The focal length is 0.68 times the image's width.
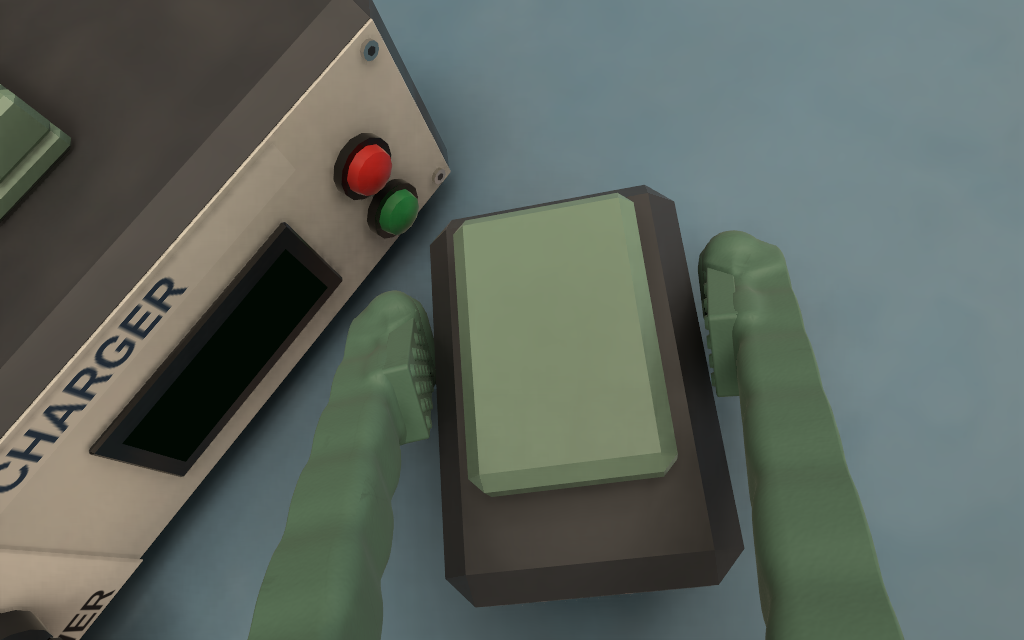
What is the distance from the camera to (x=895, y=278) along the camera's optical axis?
196 mm

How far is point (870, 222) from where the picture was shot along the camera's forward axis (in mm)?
203

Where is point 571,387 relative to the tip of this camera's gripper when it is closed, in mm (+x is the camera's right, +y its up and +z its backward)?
(-1, -15, 39)

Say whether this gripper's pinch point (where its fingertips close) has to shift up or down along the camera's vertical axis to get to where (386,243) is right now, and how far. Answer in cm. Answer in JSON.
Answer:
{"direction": "up", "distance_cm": 2.1}

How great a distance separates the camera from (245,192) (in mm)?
160

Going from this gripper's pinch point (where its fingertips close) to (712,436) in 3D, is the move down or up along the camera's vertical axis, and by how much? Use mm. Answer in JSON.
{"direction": "down", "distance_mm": 26}

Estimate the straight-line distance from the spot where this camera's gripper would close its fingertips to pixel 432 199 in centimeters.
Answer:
8.6

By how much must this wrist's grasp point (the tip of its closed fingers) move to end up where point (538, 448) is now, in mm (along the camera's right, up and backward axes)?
(-8, -26, 42)

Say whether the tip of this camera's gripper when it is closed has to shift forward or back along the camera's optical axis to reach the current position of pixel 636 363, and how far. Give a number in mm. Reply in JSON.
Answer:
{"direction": "back", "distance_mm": 39}

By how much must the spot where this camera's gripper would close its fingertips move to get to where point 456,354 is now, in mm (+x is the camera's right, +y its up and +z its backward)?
(-25, -10, 18)

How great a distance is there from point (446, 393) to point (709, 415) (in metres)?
0.056

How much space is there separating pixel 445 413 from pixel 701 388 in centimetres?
5.5

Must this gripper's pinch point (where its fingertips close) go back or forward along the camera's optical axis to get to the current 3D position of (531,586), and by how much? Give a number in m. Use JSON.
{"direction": "back", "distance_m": 0.036}

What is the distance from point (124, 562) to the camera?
0.629ft

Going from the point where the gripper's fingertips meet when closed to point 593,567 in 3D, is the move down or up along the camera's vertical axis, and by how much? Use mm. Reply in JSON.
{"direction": "down", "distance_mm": 50}

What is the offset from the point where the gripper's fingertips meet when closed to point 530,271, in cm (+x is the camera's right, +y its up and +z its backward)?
(-0.9, 0.8, 2.8)

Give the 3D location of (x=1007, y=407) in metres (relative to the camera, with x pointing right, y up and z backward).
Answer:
(0.126, -0.022, -0.178)

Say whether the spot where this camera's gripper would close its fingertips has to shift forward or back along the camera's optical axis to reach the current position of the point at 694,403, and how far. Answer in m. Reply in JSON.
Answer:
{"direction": "back", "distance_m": 0.031}

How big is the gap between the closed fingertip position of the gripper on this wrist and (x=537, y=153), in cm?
8.3

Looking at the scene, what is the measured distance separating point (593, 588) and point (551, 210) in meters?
0.077
